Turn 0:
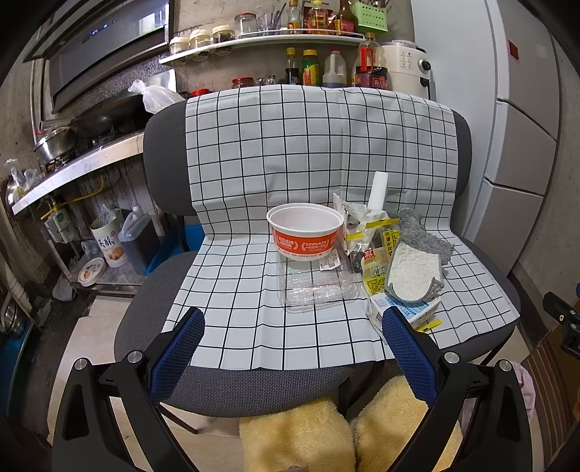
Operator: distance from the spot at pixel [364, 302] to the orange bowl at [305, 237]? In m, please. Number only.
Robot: 0.144
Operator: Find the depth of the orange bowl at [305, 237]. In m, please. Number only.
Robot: 0.372
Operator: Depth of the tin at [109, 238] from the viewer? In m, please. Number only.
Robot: 0.867
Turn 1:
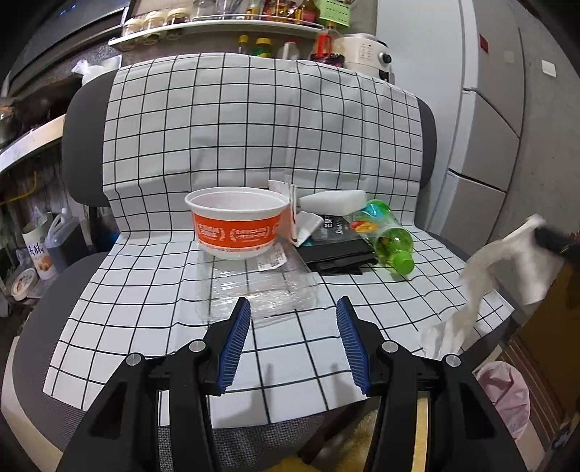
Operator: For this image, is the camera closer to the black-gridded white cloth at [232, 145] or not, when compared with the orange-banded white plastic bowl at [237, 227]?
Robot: no
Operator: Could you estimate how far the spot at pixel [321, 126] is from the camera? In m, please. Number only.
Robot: 0.371
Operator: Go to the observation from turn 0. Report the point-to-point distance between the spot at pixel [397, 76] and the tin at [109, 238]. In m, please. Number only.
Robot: 1.460
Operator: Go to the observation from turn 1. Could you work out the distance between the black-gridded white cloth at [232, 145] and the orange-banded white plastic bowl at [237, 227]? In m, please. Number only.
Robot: 0.168
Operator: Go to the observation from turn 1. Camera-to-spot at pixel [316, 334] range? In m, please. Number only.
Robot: 0.208
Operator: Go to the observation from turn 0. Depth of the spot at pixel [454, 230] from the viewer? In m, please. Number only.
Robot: 0.672
